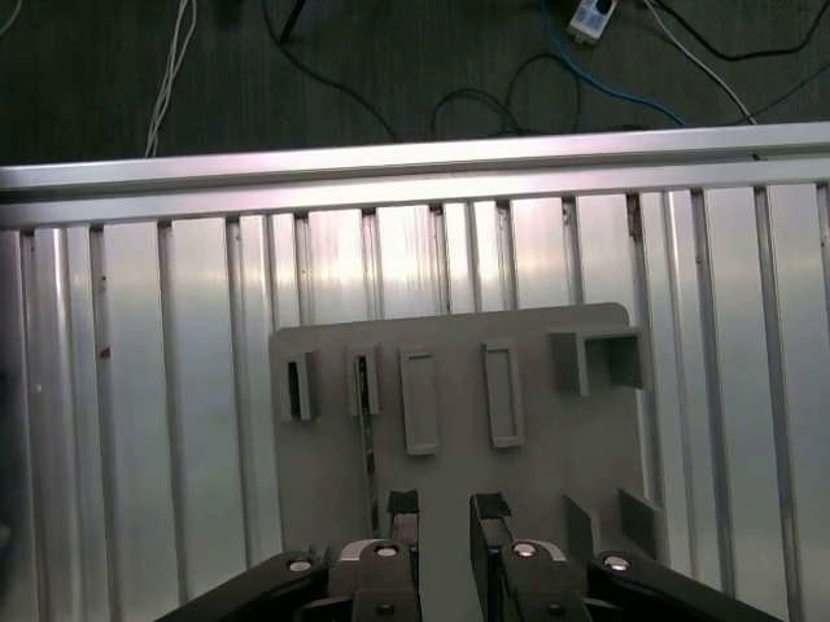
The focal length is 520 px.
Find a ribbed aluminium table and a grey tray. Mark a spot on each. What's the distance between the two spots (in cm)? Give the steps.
Ribbed aluminium table: at (130, 426), depth ≈ 29.5 cm
Grey tray: at (569, 455), depth ≈ 29.5 cm
Gap across the image ≈ 25.4 cm
Depth gap = 29.5 − 29.5 = 0.0 cm
Straight-line distance = √(gap across the image² + depth gap²) = √(25.4² + 0.0²) = 25.4 cm
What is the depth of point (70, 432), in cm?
29.4
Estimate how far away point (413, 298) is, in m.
0.302
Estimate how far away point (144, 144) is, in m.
1.136
